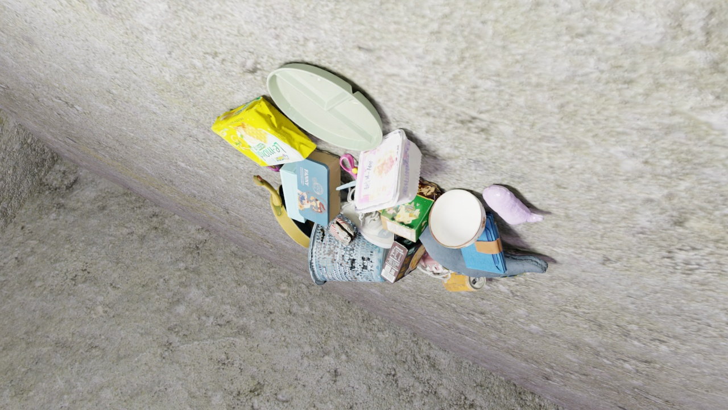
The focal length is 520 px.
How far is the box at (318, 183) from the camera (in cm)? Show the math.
Edge pixels: (318, 150), (322, 225)
Actual size ≈ 17.0 cm
Size in the image = √((322 − 318)² + (225 − 150)²) = 75 px
Distance from the camera = focal length × actual size / size in the image = 520 × 17.0 / 75 = 117.9 cm
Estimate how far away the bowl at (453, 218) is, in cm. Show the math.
Edge pixels: (457, 188), (457, 248)
Actual size ≈ 11.6 cm
Size in the image = 248 − 188 = 60 px
Distance from the camera = focal length × actual size / size in the image = 520 × 11.6 / 60 = 100.5 cm
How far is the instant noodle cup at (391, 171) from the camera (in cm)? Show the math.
Edge pixels: (388, 133), (387, 208)
Actual size ≈ 13.7 cm
Size in the image = √((388 − 387)² + (208 − 133)²) = 75 px
Distance from the camera = focal length × actual size / size in the image = 520 × 13.7 / 75 = 95.0 cm
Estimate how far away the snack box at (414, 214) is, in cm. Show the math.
Edge pixels: (422, 178), (396, 234)
Actual size ≈ 12.8 cm
Size in the image = √((422 − 396)² + (234 − 178)²) = 62 px
Distance from the camera = focal length × actual size / size in the image = 520 × 12.8 / 62 = 107.4 cm
